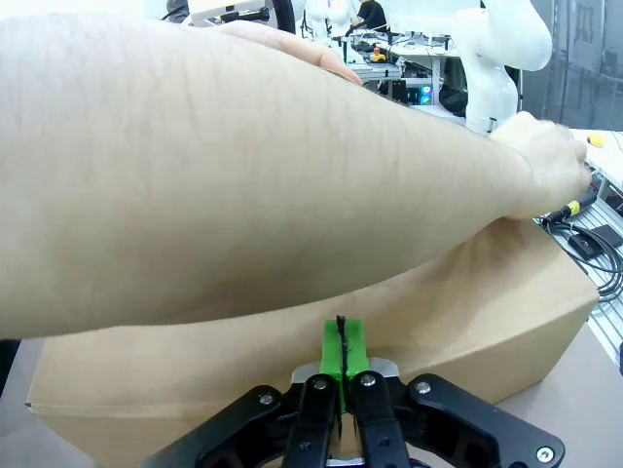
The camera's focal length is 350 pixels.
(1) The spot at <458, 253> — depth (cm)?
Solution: 21.5 cm.
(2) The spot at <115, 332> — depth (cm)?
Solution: 18.0 cm.
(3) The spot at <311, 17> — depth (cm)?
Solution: 207.4 cm.
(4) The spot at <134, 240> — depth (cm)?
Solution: 7.3 cm.
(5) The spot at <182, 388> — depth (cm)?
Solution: 15.0 cm.
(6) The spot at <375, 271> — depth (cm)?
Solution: 13.1 cm.
